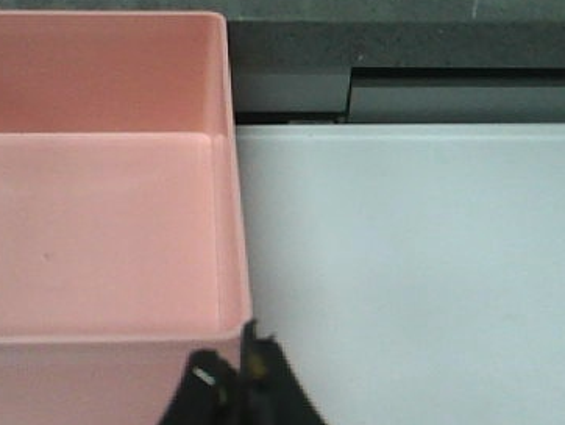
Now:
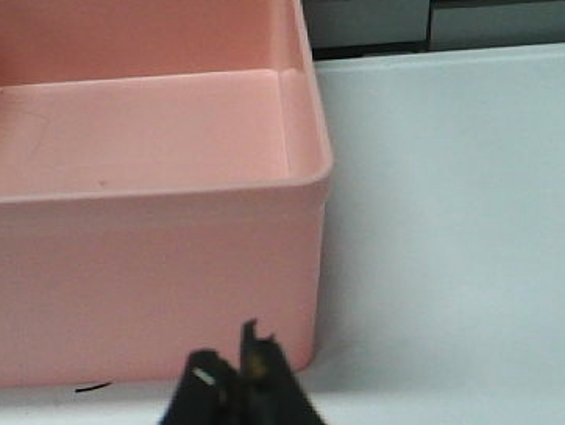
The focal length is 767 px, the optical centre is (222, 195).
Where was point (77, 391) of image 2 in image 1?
out of view
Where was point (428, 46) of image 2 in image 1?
[347, 117]
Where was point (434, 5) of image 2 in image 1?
[354, 83]
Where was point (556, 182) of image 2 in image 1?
[441, 277]
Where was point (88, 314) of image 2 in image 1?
[38, 424]
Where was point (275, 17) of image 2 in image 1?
[210, 92]
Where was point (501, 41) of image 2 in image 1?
[410, 117]
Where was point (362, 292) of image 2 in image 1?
hidden
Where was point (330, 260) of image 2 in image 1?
hidden
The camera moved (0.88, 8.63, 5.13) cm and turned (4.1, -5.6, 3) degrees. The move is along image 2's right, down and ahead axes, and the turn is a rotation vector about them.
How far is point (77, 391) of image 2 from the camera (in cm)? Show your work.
Same point in image 1: out of view, so can't triangulate
Estimated depth ≈ 32.6 cm
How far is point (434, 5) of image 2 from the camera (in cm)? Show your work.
Same point in image 1: (354, 83)
Lens distortion: small
With the camera's turn undone = (354, 83) rotated by (-4.1, 5.6, -3) degrees = (427, 128)
Shift in y = 128 − 5 = 123 px
Pixels from centre = 128 − 195 = -67 px
Depth = (focal length × move down − pixels from centre × move ahead) ÷ shift = (767 × 8.63 − (-67) × 5.13) ÷ 123 = (6619.21 − (-343.71)) ÷ 123 = 6962.92 ÷ 123 = 56.6 cm
